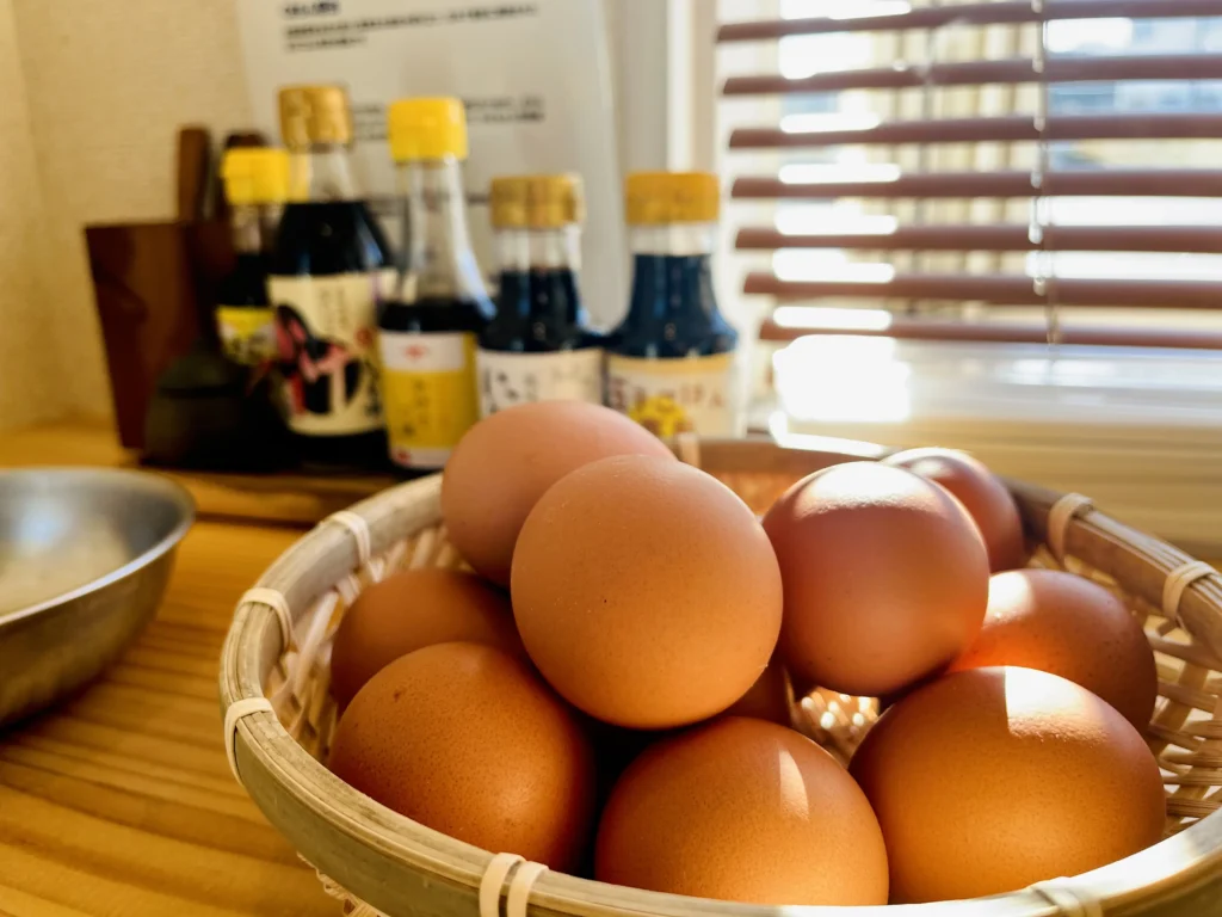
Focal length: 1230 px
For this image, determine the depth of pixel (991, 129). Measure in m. 0.487 metres.
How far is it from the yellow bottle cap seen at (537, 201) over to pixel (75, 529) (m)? Best guess: 0.195 metres.
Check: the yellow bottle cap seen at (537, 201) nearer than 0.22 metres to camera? No
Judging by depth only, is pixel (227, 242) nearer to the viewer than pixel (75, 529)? No
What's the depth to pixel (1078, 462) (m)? Maybe 0.480 metres.
